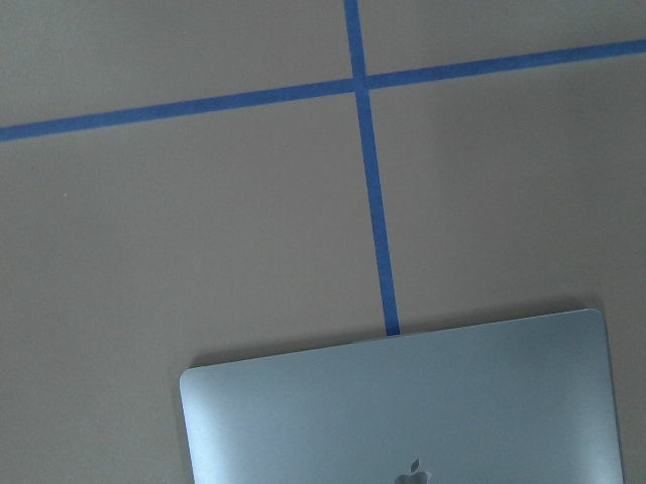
<question>The spot at pixel column 41, row 81 is how far from the camera?
A: 1273 mm B: 675 mm C: 358 mm</question>
<answer>C: 358 mm</answer>
<question>Please compute the straight-line distance between the spot at pixel column 619, row 167 and the spot at pixel column 41, row 81.
A: 430 mm B: 243 mm C: 761 mm</question>
<answer>A: 430 mm</answer>
<question>what depth is the spot at pixel column 516, row 385 at
A: 610 mm B: 1063 mm C: 201 mm D: 350 mm</question>
<answer>D: 350 mm</answer>
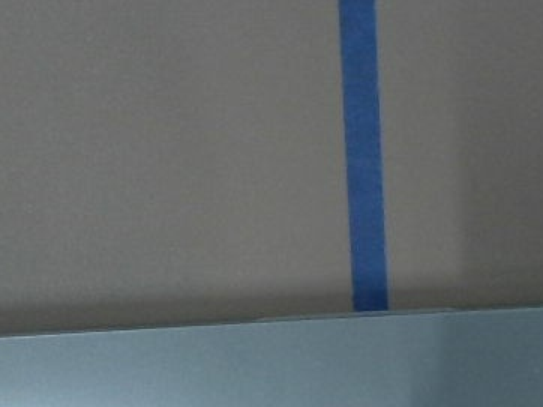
<question>The spot at pixel column 176, row 20 is how far from the camera?
A: 209 mm B: 449 mm</question>
<answer>A: 209 mm</answer>
<question>Please compute the straight-line distance between the spot at pixel column 378, row 59 and the spot at pixel column 0, row 200.
A: 184 mm B: 113 mm</question>
<answer>B: 113 mm</answer>
<question>what depth is the spot at pixel column 26, row 6 at
A: 216 mm B: 106 mm</question>
<answer>A: 216 mm</answer>
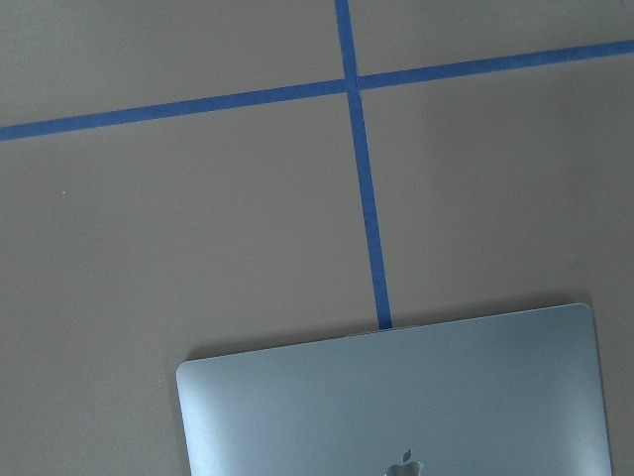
<question>The spot at pixel column 248, row 181 is how far from the camera?
A: 161 mm B: 346 mm</question>
<answer>B: 346 mm</answer>
<question>Please compute the straight-line distance between the spot at pixel column 295, row 452 and the spot at pixel column 284, row 142.
A: 447 mm B: 219 mm</question>
<answer>B: 219 mm</answer>
<question>what depth is the spot at pixel column 606, row 91 at
A: 355 mm B: 231 mm</question>
<answer>A: 355 mm</answer>
